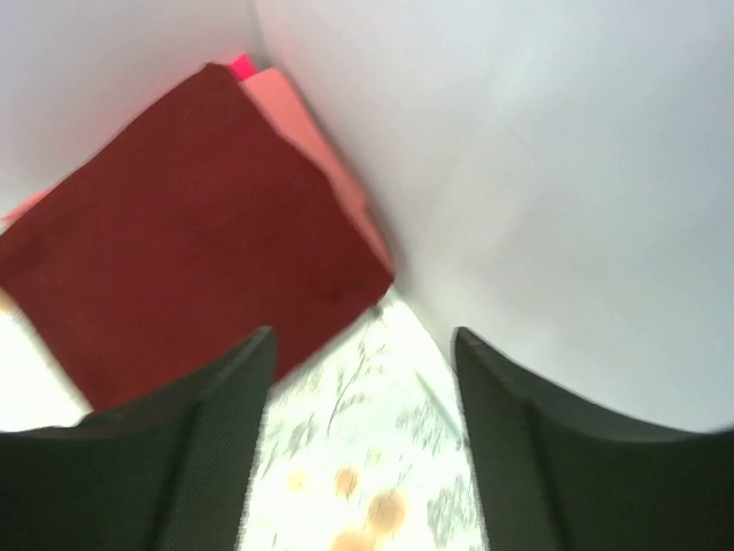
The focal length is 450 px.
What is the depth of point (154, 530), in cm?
7.0
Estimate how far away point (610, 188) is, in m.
0.126
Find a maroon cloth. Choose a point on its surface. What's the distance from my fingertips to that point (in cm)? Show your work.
Where the fingertips would meet: pixel (363, 338), depth: about 14.9 cm
Maroon cloth: pixel (200, 234), depth: about 31.1 cm
Ahead = object depth - fingertip depth = 31.1 - 14.9 = 16.2 cm
Right of the fingertips: about -11.4 cm
Down from the fingertips: about -5.1 cm
Distance = sqrt(ahead^2 + right^2 + down^2) = sqrt(16.2^2 + (-11.4)^2 + (-5.1)^2) = 20.5 cm
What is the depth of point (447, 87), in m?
0.168
